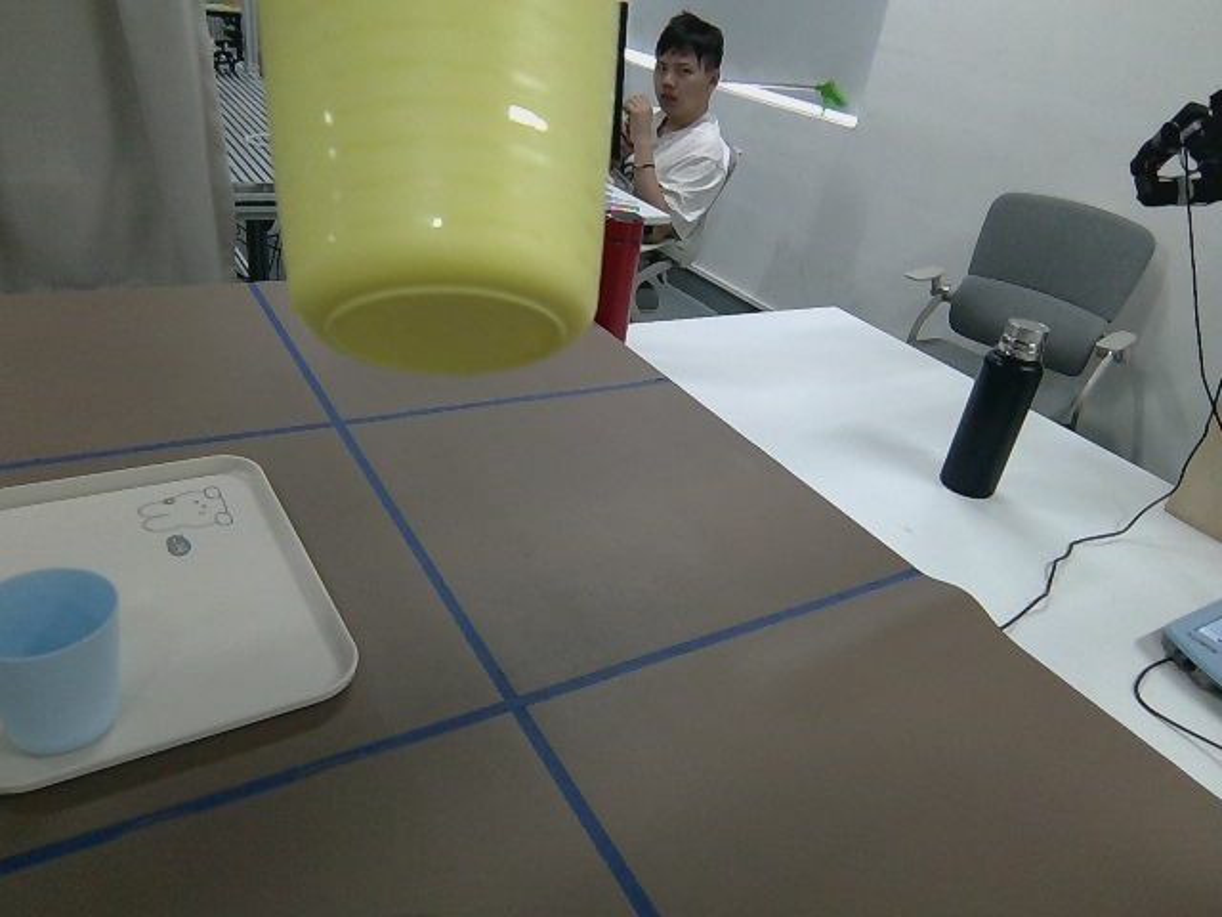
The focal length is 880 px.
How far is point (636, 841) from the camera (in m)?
0.506
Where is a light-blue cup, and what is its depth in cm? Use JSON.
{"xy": [58, 612], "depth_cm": 51.0}
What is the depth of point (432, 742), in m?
0.547
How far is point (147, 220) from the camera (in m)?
1.587
